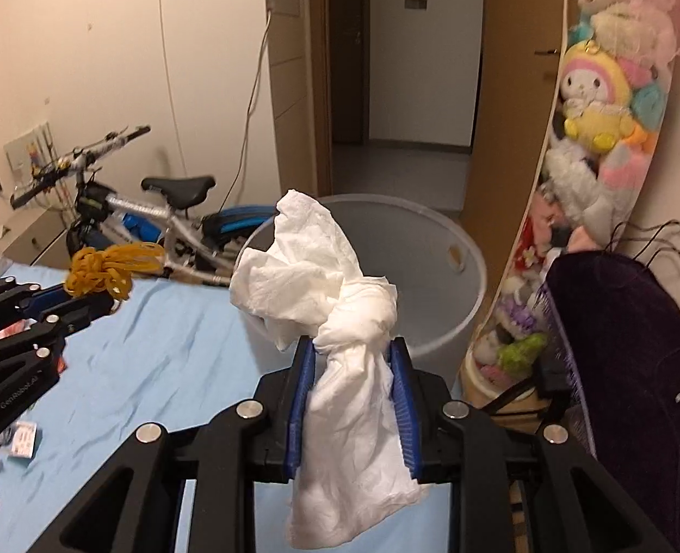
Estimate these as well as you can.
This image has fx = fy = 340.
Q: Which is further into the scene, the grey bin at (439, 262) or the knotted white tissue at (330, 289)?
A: the grey bin
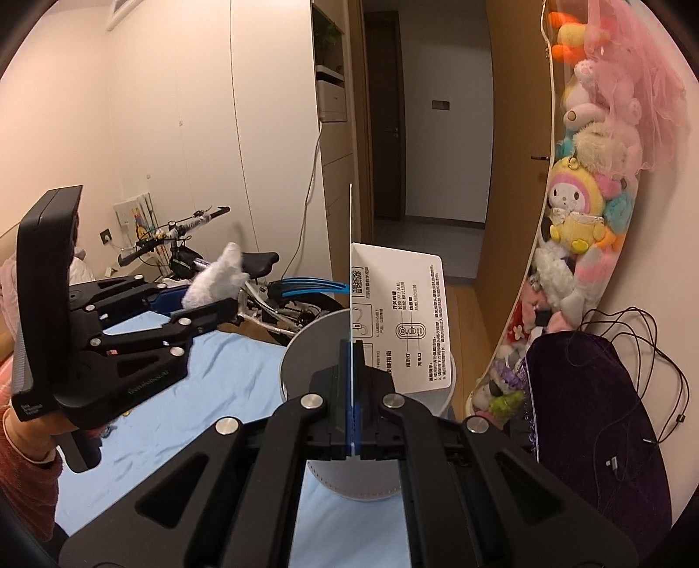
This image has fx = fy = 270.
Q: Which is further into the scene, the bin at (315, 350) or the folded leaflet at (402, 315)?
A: the bin
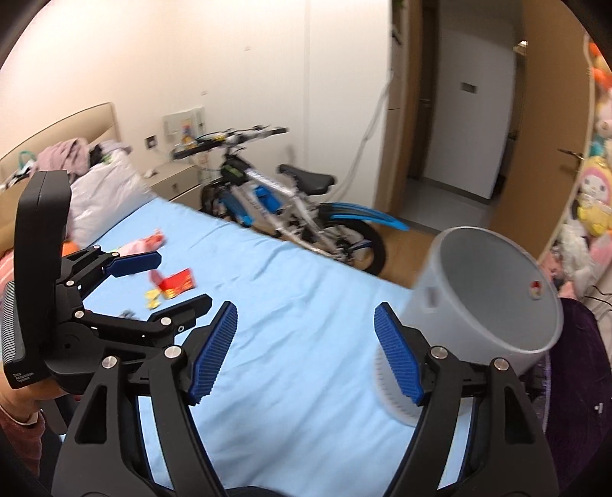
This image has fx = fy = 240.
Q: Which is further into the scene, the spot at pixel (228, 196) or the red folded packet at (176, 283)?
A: the spot at pixel (228, 196)
